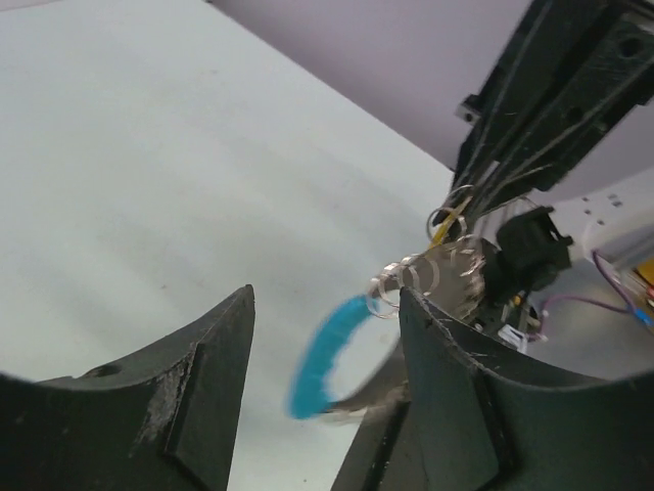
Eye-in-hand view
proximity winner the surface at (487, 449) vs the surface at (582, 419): the surface at (582, 419)
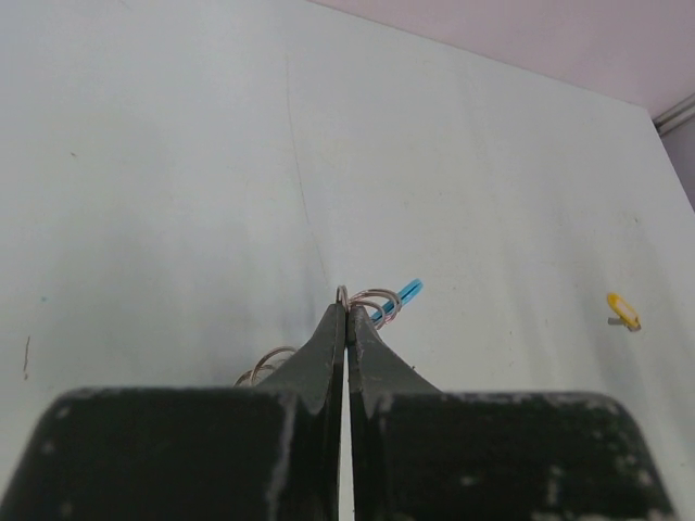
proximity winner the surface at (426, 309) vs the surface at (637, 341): the surface at (426, 309)
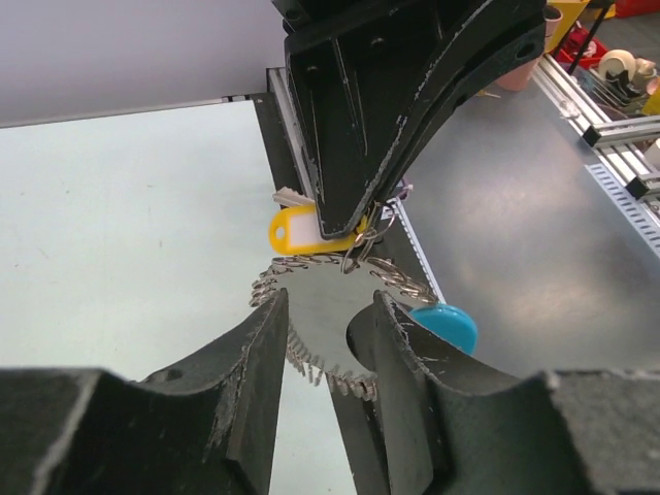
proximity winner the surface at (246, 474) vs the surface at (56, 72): the surface at (246, 474)
